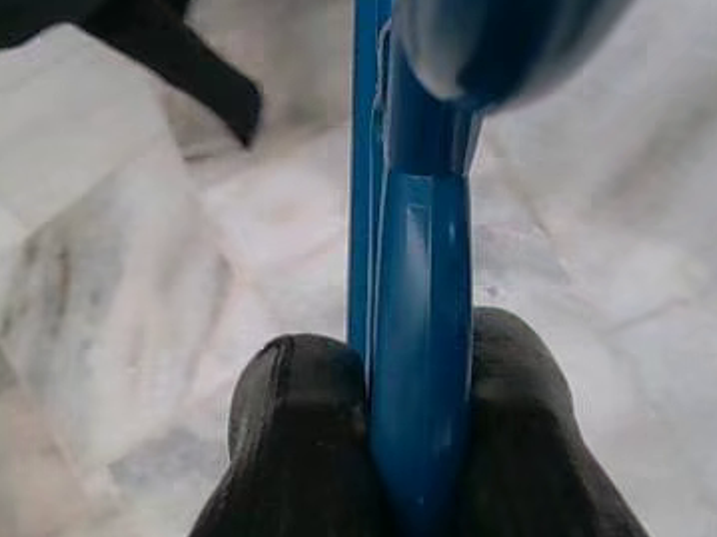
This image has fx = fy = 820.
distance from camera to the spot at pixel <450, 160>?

Its depth is about 7.4cm.

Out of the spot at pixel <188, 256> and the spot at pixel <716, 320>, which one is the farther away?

I'd go with the spot at pixel <188, 256>.

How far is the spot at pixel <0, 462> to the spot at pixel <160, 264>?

Roughly 31.7cm.

